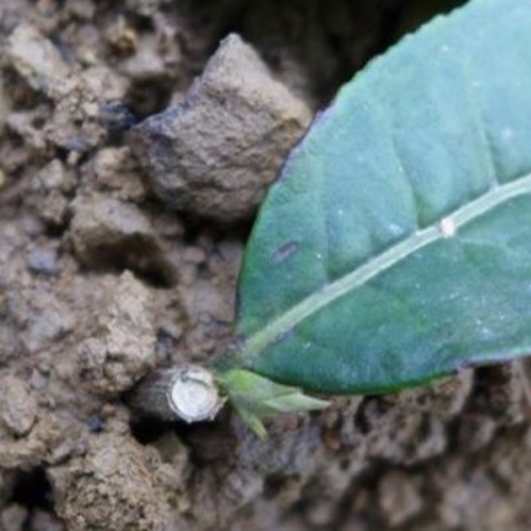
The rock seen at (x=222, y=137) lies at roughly 18 centimeters from the camera.
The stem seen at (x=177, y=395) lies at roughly 16 centimeters from the camera.
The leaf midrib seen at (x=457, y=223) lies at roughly 18 centimeters from the camera.
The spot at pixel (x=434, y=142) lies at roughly 18 centimeters from the camera.
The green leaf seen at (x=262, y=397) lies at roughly 17 centimeters from the camera.
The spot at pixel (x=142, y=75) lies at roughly 19 centimeters from the camera.
